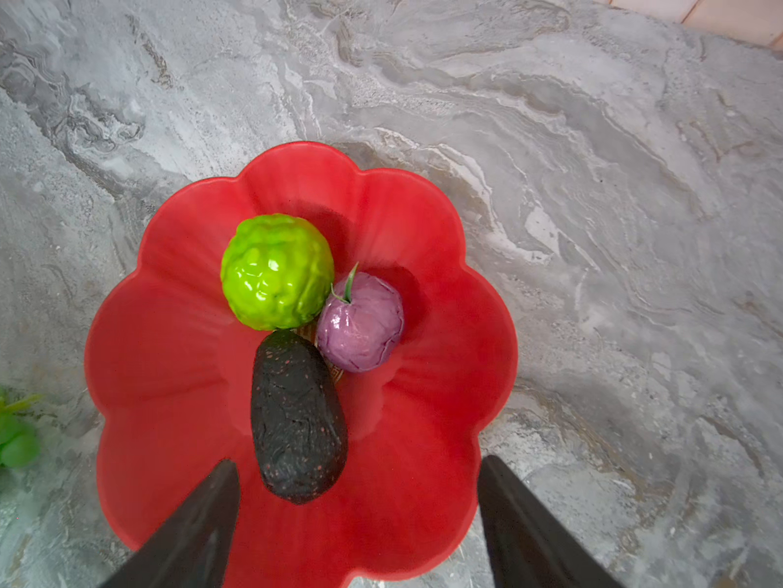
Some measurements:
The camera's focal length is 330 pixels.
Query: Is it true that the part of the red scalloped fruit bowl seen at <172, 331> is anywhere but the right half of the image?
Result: yes
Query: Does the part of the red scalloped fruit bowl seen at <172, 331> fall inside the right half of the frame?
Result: no
